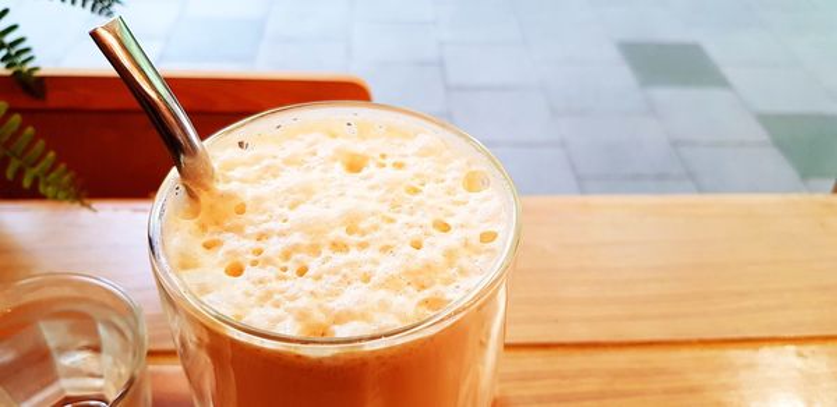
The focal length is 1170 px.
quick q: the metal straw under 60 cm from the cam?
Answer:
Yes
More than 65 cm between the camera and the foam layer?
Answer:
No
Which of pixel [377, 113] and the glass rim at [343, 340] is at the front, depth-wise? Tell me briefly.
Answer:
The glass rim at [343, 340].
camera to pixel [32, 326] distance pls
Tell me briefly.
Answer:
That's 32.4 cm.
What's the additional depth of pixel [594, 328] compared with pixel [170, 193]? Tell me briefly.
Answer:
About 8.4 cm further away.
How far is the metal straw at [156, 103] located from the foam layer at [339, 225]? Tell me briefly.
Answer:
Just about 5.1 cm.
